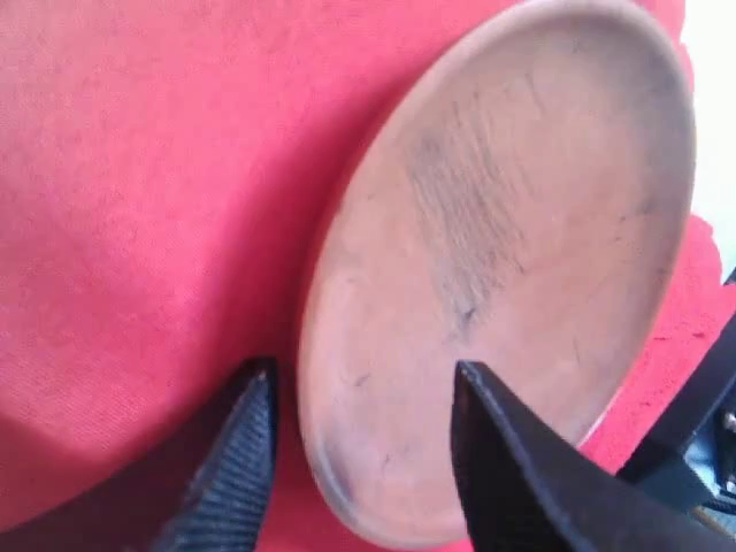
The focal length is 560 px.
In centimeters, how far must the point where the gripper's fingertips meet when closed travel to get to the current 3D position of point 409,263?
3.1

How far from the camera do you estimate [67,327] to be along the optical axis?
0.091m

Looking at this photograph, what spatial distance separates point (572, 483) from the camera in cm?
7.5

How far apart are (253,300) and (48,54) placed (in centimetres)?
5.3

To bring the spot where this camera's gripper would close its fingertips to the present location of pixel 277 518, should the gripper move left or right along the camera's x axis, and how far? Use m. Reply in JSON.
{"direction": "left", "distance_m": 0.022}

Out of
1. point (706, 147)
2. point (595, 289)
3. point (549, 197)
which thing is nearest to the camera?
point (549, 197)

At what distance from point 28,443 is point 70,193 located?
42 millimetres

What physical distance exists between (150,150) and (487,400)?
7.1cm

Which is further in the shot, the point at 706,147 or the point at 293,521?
the point at 706,147

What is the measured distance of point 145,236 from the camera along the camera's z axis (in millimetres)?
94

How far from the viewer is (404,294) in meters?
0.129

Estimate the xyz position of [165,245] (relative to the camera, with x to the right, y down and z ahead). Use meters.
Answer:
(-0.034, -0.001, 0.096)

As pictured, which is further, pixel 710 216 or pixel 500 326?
pixel 710 216

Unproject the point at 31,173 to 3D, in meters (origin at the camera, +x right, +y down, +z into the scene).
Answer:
(-0.048, -0.011, 0.081)

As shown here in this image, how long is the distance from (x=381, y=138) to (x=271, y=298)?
38 millimetres

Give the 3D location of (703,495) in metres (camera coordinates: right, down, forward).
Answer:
(0.186, 0.135, 0.315)

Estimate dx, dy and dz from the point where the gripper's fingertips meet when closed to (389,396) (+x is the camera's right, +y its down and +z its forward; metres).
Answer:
(0.004, 0.003, 0.017)

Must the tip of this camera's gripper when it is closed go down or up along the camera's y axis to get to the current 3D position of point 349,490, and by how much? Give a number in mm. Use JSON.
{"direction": "down", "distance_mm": 24}

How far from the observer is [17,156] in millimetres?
80

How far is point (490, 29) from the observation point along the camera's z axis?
11.3 centimetres

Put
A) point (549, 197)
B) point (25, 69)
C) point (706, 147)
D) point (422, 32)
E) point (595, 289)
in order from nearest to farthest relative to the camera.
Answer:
point (25, 69) → point (422, 32) → point (549, 197) → point (595, 289) → point (706, 147)

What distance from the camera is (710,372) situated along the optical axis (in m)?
0.275

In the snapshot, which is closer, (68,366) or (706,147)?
(68,366)

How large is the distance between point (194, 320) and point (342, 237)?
0.104ft

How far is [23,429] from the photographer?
91 millimetres

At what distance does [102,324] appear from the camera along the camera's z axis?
0.308 ft

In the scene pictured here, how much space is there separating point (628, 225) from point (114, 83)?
0.502 feet
